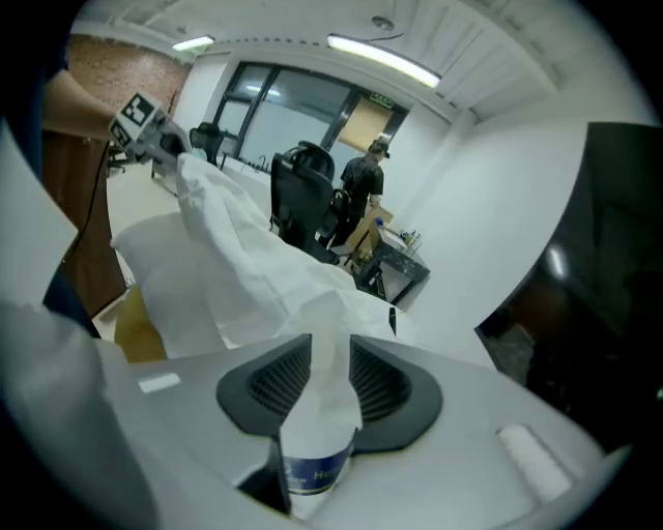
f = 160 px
Please identify which of the surface at [406, 136] and the surface at [466, 189] is nearest the camera. The surface at [466, 189].
Please report the distance between the lens and the surface at [463, 166]. In m, please. Around 1.3 m.
The surface at [410, 306] is how far from the surface at [463, 166] in m? Around 1.7 m.
If I'm looking through this camera, how far away is the surface at [235, 130] in m? Around 2.3 m.
